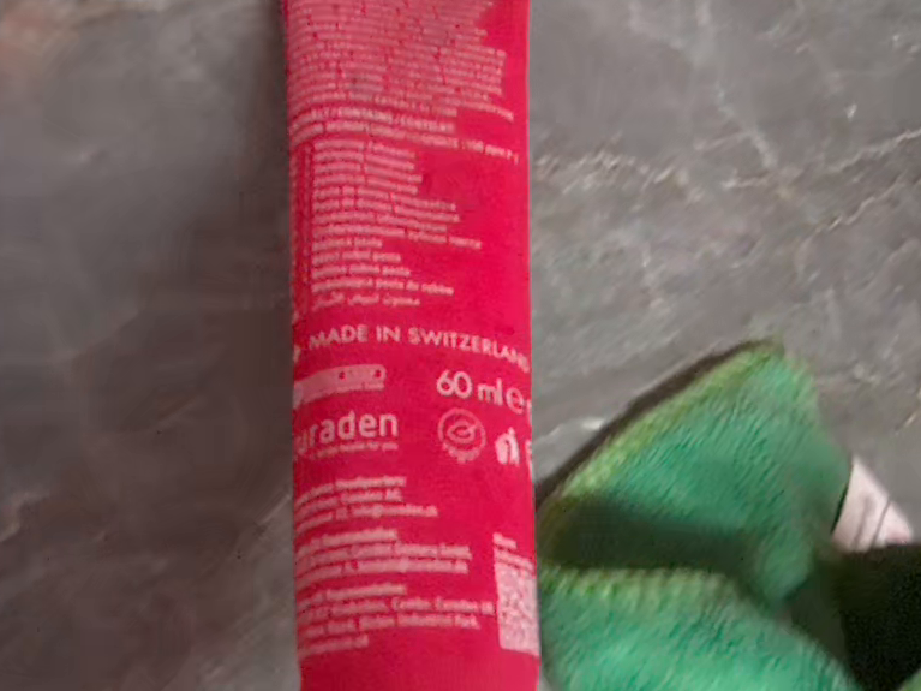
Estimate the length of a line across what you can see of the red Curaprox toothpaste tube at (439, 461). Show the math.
Physical span ≈ 3.0 cm
Endpoints: (295, 464), (530, 460)
Span in the image = √((530 - 295)² + (464 - 460)²) = 235 px
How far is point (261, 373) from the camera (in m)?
0.144
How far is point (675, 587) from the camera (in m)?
0.132
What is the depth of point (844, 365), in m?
0.176
